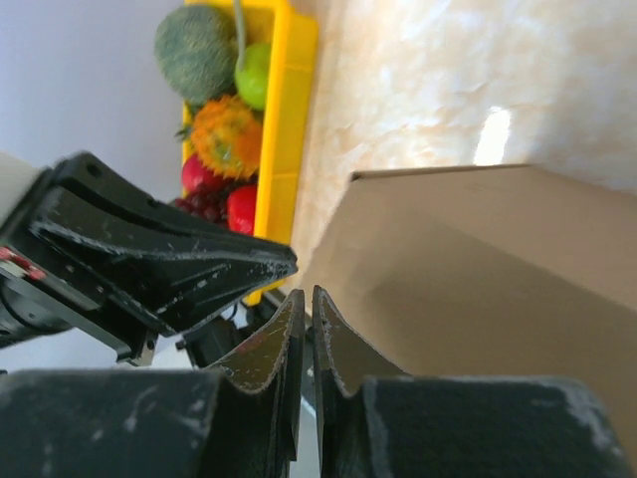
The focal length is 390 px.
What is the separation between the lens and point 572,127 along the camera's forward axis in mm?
259

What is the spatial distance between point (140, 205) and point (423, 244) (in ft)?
0.459

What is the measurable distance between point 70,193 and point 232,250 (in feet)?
0.252

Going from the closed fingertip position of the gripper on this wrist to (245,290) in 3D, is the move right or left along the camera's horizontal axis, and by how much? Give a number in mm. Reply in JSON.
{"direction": "left", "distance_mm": 38}

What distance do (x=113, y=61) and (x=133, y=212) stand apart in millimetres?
502

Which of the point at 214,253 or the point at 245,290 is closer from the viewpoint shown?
the point at 214,253

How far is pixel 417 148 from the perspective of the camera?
0.357 meters

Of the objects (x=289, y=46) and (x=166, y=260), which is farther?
(x=289, y=46)

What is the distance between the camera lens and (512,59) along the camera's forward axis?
28.1 centimetres

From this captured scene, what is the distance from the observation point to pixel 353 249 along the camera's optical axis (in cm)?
16.5

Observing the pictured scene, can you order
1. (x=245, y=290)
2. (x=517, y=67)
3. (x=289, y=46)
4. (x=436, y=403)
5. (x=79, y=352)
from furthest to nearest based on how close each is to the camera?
(x=79, y=352)
(x=289, y=46)
(x=517, y=67)
(x=245, y=290)
(x=436, y=403)

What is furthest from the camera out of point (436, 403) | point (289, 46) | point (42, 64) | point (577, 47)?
point (42, 64)

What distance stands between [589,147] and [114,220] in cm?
28.8

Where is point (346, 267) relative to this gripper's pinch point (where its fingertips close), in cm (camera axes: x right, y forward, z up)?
(1.6, 1.6, 1.0)

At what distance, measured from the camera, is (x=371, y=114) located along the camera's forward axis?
1.287ft

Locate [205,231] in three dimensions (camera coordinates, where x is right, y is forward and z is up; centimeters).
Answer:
(-5.9, 20.5, 0.6)

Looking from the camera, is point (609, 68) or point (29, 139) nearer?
point (609, 68)

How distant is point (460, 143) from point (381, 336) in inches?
9.19

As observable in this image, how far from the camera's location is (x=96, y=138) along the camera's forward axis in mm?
596

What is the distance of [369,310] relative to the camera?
153 mm

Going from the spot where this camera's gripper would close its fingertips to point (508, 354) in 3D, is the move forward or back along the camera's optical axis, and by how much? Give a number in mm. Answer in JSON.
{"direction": "back", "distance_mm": 30}

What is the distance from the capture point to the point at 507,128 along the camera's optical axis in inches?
11.51

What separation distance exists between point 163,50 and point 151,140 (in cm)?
21.2

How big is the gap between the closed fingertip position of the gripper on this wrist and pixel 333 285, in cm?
2.1

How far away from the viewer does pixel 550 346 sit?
0.115m

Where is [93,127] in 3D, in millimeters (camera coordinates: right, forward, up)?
(-343, 588, 174)

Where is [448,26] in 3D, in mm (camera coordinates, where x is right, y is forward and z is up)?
(106, 314, 175)
